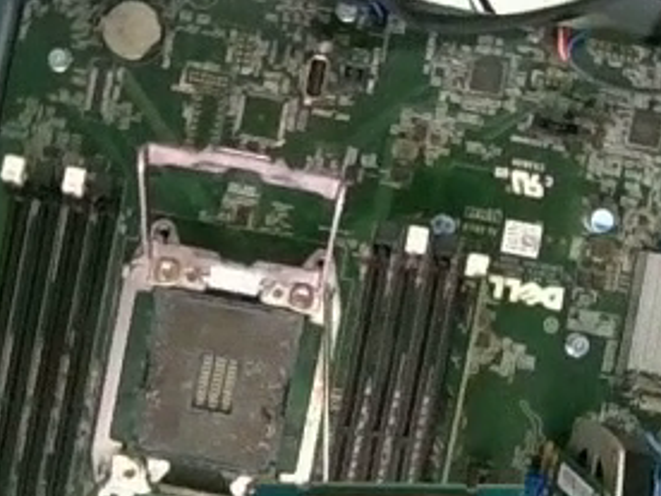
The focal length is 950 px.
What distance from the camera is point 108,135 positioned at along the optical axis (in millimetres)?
330

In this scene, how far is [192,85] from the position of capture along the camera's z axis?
329mm

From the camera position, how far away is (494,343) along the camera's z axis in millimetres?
334

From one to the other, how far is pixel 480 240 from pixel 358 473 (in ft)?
0.299

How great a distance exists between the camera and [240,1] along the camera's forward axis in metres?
0.329

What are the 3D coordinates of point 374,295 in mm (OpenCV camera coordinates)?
(15, 16, 328)

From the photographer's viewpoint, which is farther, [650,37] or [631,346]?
[650,37]

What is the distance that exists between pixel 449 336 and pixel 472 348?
0.012 m

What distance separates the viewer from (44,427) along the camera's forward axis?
33.1 centimetres

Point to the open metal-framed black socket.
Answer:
(219,382)

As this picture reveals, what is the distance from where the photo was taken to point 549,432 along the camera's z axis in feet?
1.100

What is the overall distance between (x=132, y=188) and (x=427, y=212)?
0.338 feet

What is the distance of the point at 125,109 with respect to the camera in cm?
32.9

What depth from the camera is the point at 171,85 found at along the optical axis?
0.329 m

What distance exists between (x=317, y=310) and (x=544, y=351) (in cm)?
8.1

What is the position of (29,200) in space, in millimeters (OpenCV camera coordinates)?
(-103, -17, 325)
